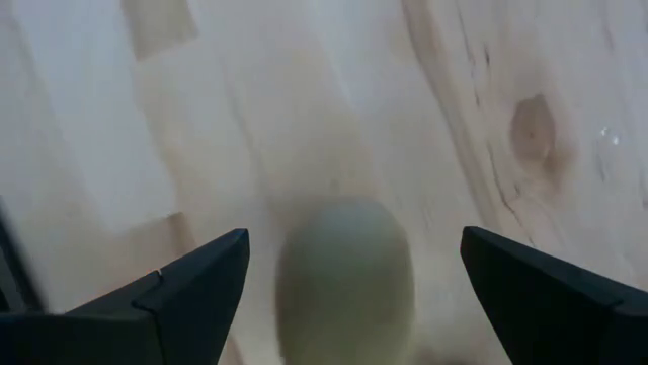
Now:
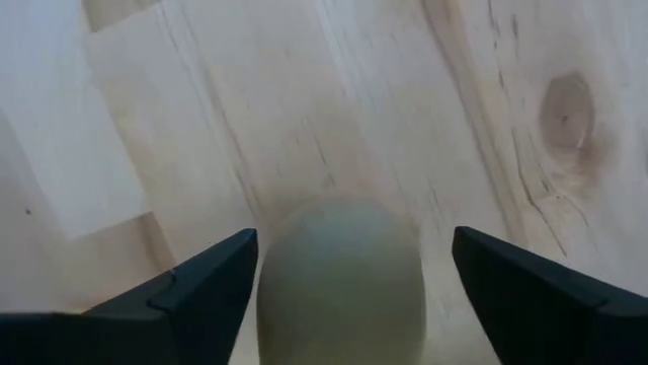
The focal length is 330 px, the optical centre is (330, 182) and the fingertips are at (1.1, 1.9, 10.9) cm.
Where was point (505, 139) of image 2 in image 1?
[482, 151]
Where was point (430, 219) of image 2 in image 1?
[420, 219]
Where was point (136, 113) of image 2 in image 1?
[172, 128]
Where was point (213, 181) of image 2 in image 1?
[235, 185]
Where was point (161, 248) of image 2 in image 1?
[188, 243]
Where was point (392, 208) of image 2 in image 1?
[387, 209]
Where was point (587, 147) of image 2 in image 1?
[551, 157]
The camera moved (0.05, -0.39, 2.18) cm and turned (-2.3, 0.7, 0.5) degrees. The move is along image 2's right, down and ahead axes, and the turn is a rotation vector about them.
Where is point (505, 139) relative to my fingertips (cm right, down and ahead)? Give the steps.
Same point in image 1: (482, 151)
Lens distortion: small
Corrected for the turn = (482, 151) rotated by (2.3, -0.7, -0.5) degrees = (478, 136)
Parallax in x = 478 - 505 = -27 px
Pixels from centre = 478 - 330 = 148 px
Depth = (focal length × move right - pixels from centre × move ahead) / parallax = (330 × 0.05 - 148 × 2.18) / (-27) = (16.5 - 322.64) / (-27) = -306.14 / (-27) = 11.3 cm
Right of the camera = (x - centre x) × depth / focal length = (505 - 330) × 11.3 / 330 = 6.0 cm
Down from the camera = (y - centre y) × depth / focal length = (139 - 182) × 11.3 / 330 = -1.5 cm
From the fingertips = (right, down, depth) - fingertips = (6.0, -1.5, 11.3) - (1.1, 1.9, 10.9) = (4.9, -3.4, 0.4) cm
If I closed now, would that point be between the fingertips? no
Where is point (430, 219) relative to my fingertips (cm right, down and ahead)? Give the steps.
Same point in image 1: (420, 219)
Lens distortion: small
Corrected for the turn = (420, 219) rotated by (2.3, -0.7, -0.5) degrees = (416, 205)
Parallax in x = 416 - 430 = -14 px
Pixels from centre = 416 - 330 = 86 px
Depth = (focal length × move right - pixels from centre × move ahead) / parallax = (330 × 0.05 - 86 × 2.18) / (-14) = (16.5 - 187.48) / (-14) = -170.98 / (-14) = 12.2 cm
Right of the camera = (x - centre x) × depth / focal length = (430 - 330) × 12.2 / 330 = 3.7 cm
Down from the camera = (y - centre y) × depth / focal length = (219 - 182) × 12.2 / 330 = 1.4 cm
From the fingertips = (right, down, depth) - fingertips = (3.7, 1.4, 12.2) - (1.1, 1.9, 10.9) = (2.6, -0.5, 1.3) cm
If I closed now, would that point be between the fingertips? maybe
